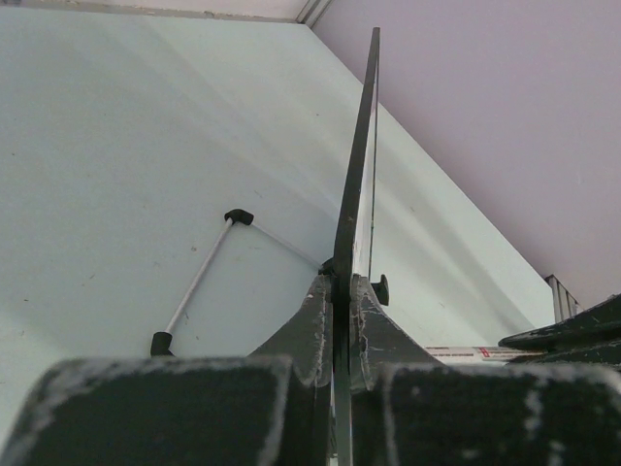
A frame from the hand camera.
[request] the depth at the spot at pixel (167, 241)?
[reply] That's 0.321 m.
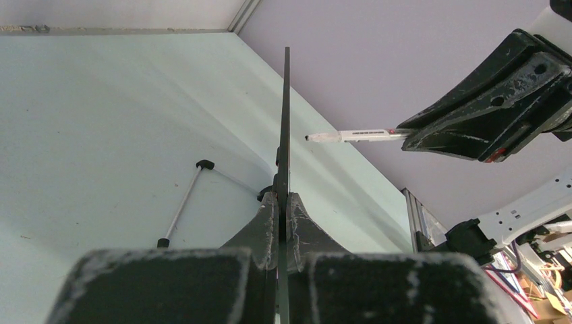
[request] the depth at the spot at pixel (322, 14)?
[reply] That's 0.791 m.
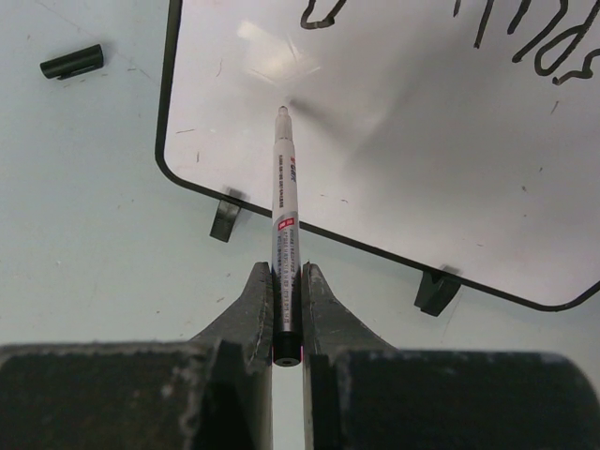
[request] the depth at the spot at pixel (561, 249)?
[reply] That's 0.252 m.
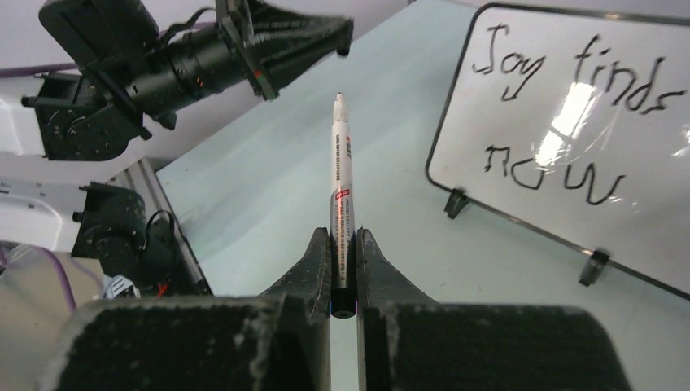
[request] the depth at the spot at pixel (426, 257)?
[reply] That's 0.405 m.
